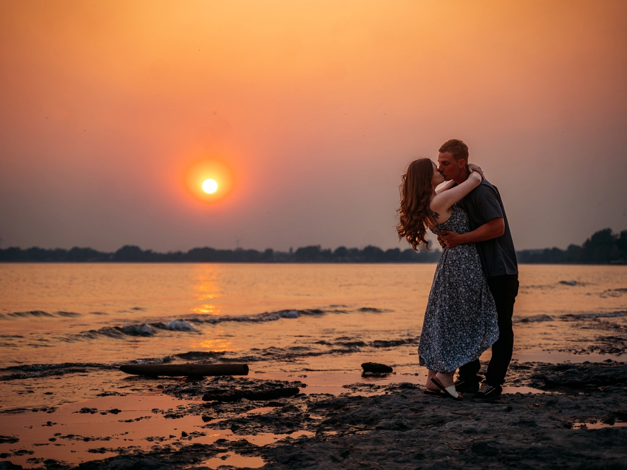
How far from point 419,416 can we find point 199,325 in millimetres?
14802

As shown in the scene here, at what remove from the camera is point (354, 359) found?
9708 mm

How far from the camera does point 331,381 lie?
24.0ft

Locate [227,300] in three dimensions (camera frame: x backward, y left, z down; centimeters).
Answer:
(-3182, 500, 382)

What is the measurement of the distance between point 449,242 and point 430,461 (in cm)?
227

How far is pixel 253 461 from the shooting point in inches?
143

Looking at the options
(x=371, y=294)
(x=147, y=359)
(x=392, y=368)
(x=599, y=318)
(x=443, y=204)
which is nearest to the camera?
(x=443, y=204)

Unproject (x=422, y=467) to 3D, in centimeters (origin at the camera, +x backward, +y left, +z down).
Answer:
(-316, -62, 132)

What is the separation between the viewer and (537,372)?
7.26 m

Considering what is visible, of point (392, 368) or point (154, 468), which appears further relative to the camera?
point (392, 368)

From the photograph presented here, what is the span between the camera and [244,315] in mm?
21612

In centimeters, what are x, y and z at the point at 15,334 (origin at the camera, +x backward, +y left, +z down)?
(-1595, 870, 292)

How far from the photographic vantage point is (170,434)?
460 cm

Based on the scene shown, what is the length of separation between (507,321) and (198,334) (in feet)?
39.4

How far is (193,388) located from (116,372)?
273cm

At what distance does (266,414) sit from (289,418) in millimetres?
243

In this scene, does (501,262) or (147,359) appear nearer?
(501,262)

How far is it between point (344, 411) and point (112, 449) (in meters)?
1.95

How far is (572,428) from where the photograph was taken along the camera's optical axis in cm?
405

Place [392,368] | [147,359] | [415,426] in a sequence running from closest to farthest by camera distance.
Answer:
[415,426], [392,368], [147,359]

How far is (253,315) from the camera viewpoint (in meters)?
21.7

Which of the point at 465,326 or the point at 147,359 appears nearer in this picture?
the point at 465,326

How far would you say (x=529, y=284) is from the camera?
50.4m
